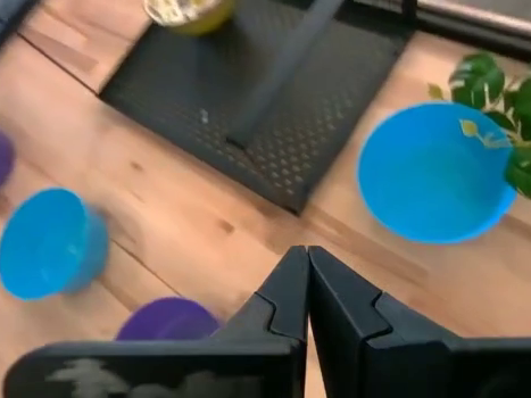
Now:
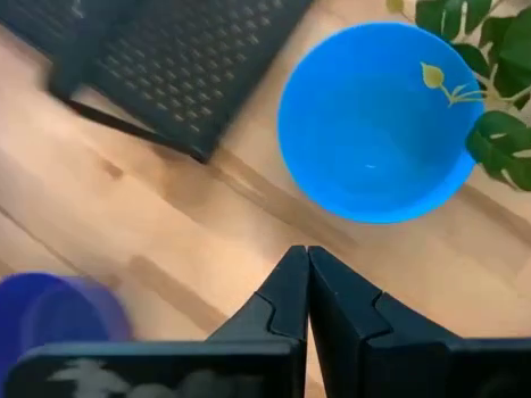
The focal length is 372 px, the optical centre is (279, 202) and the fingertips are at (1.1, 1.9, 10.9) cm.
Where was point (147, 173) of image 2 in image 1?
[252, 228]
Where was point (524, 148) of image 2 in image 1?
out of view
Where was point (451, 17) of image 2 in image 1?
[478, 95]
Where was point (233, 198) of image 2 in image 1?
[321, 243]
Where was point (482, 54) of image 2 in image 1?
[507, 116]
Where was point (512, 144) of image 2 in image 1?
out of view
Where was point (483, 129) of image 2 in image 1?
[514, 160]
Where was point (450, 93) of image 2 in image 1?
[484, 138]
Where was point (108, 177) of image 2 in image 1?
[223, 233]
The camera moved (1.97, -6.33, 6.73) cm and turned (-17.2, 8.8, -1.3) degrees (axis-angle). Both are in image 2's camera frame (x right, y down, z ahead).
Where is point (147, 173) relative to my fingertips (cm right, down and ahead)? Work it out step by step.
In image 1: (252, 228)
Lens distortion: small
Without the rotation = (252, 228) rotated by (17.2, -8.8, 1.3) degrees = (192, 112)
Parallax in y = 112 - 173 = -61 px
Pixels from centre = 112 - 202 = -90 px
Depth = (focal length · move down - pixels from centre · move ahead) / parallax = (372 · (-6.33) - (-90) · 6.73) / (-61) = (-2354.76 - (-605.7)) / (-61) = -1749.06 / (-61) = 28.7 cm
Right of the camera = (x - centre x) · depth / focal length = (147 - 279) · 28.7 / 372 = -10.2 cm
Down from the camera = (y - centre y) · depth / focal length = (173 - 202) · 28.7 / 372 = -2.2 cm
From the fingertips = (right, down, depth) - fingertips = (-10.2, -2.2, 28.7) - (1.1, 1.9, 10.9) = (-11.3, -4.1, 17.8) cm
Between the fingers? no
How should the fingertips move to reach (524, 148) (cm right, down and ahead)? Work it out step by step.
In image 1: out of view, so can't triangulate
Estimated depth ≈ 17.2 cm
Right of the camera ≈ 11.5 cm
Down from the camera ≈ -2.5 cm
From the fingertips = (right, down, depth) - fingertips = (11.5, -2.5, 17.2) - (1.1, 1.9, 10.9) = (10.4, -4.4, 6.3) cm
Between the fingers? no
